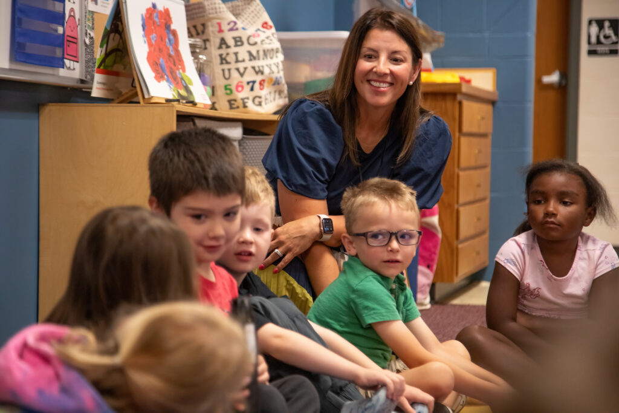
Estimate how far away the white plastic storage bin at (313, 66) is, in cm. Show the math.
Edge pixels: (277, 33), (349, 33)
True span ≈ 27.1 cm
Apparent span = 349 − 277 = 72 px
Focal length ≈ 1300 px
Depth = focal length × true span / apparent span = 1300 × 27.1 / 72 = 489.3 cm
